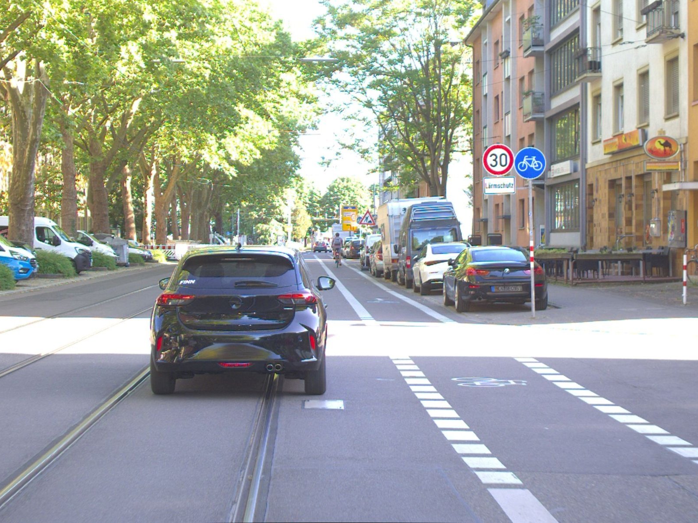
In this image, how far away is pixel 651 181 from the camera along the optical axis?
47.2 m

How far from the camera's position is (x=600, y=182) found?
55269mm

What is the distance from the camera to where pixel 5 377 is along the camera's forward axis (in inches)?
645

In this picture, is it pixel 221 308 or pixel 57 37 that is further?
pixel 57 37

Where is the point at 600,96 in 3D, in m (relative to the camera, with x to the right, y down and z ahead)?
(9.26, -6.03, 55.19)

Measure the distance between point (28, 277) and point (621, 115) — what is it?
2084 cm

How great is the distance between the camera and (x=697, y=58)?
4151cm

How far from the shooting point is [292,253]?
47.5ft

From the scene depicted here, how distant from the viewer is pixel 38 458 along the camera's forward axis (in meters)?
10.6

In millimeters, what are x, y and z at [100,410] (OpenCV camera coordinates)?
(-2212, 1321, 13266)

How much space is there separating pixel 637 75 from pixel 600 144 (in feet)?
21.2

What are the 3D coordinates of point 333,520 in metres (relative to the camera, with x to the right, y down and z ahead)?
(-0.09, 1.42, 8.23)

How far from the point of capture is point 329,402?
14100 mm

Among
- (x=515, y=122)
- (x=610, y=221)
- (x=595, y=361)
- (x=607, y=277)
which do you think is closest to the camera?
(x=595, y=361)

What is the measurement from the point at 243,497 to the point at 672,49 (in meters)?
37.6

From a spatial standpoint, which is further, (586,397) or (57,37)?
(57,37)

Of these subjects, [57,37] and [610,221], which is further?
[610,221]

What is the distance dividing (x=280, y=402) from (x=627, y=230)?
3838 centimetres

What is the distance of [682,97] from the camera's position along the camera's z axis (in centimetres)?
4348

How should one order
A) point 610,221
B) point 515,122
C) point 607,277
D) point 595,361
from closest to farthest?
point 595,361, point 607,277, point 610,221, point 515,122

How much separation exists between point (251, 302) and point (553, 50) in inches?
2032

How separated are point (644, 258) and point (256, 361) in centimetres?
2879

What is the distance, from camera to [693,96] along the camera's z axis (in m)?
41.8
